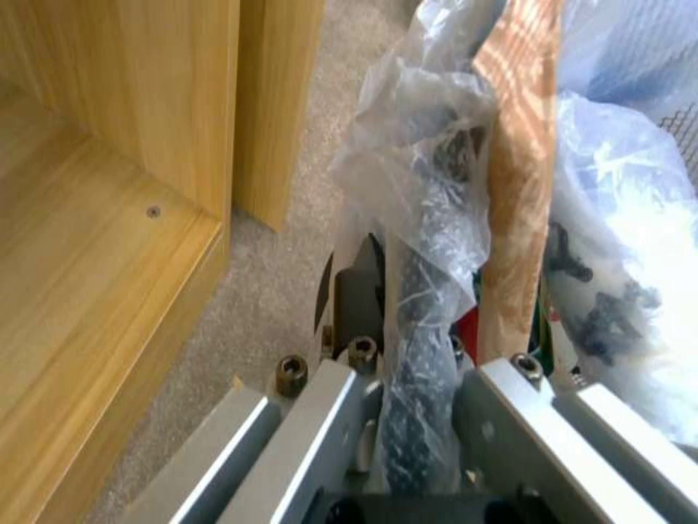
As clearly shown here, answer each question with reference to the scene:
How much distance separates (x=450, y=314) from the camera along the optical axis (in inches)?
3.89

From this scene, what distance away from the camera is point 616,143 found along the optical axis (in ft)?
0.564

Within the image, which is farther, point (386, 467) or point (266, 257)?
point (266, 257)

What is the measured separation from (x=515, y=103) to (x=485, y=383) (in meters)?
0.056

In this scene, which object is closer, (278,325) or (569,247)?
(569,247)

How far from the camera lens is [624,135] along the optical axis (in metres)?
0.173

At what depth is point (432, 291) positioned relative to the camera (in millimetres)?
98

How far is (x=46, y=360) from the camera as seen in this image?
1.043ft

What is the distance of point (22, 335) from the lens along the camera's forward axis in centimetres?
32.2

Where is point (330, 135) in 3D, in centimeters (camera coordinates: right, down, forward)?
(-3.6, -20.3, 73.6)

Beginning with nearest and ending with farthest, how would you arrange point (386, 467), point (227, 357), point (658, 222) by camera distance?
point (386, 467), point (658, 222), point (227, 357)

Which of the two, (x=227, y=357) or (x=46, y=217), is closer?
(x=46, y=217)

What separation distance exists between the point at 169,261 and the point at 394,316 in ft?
1.190

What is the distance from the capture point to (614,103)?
0.591 feet

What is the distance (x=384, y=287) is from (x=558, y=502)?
6.7 cm

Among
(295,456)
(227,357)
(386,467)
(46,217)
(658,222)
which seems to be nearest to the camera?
(295,456)

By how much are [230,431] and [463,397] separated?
6.1cm

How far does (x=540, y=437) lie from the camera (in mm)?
73

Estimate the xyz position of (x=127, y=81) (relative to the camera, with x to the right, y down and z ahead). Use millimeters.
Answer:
(-227, -142, 361)

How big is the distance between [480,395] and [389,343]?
26 mm

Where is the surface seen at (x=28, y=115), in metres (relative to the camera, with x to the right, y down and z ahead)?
(-0.384, -0.135, 0.421)

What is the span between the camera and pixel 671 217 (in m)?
0.171

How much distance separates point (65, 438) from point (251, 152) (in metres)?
0.319
